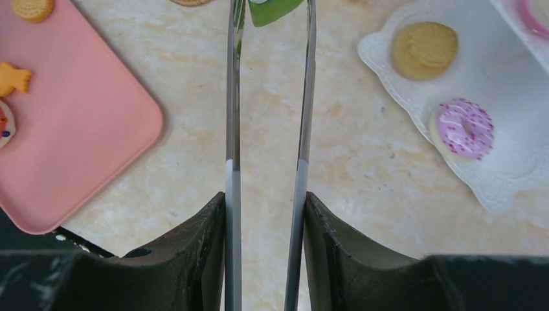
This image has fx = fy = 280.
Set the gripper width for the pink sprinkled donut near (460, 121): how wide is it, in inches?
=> about 2.6 in
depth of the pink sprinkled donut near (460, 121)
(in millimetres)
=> about 285 mm
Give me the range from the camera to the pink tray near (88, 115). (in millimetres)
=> about 341 mm
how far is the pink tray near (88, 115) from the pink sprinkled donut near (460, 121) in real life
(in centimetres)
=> about 42.4 cm
